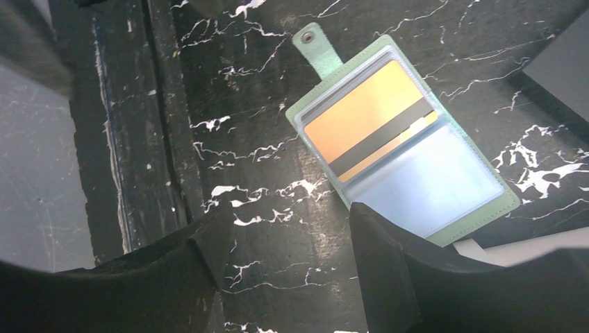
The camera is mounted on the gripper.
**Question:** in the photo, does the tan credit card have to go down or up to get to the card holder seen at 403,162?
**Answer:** Down

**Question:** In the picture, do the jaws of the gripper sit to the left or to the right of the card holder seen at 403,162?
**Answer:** Left

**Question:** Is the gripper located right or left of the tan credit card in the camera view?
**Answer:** Left

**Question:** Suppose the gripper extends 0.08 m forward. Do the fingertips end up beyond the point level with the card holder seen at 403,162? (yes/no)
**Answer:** Yes

